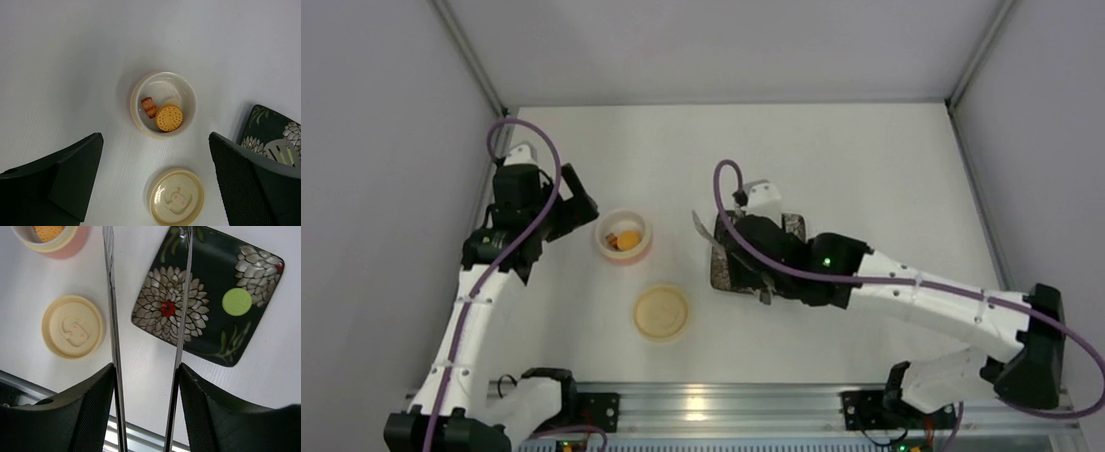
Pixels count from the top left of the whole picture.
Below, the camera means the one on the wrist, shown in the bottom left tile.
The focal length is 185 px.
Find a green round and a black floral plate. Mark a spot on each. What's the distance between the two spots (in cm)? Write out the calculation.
Green round: pixel (236, 301), depth: about 29.8 cm
Black floral plate: pixel (207, 301), depth: about 31.2 cm
Offset across the image: about 4.4 cm
Depth offset = 31.2 - 29.8 = 1.4 cm
Straight-line distance = sqrt(offset across the image^2 + depth offset^2) = sqrt(4.4^2 + 1.4^2) = 4.6 cm
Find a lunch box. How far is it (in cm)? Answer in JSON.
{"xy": [51, 237], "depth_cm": 29.8}
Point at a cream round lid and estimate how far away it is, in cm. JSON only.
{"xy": [73, 326], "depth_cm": 34.1}
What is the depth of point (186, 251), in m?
0.306
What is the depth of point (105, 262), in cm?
33.4
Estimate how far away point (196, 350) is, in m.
0.303
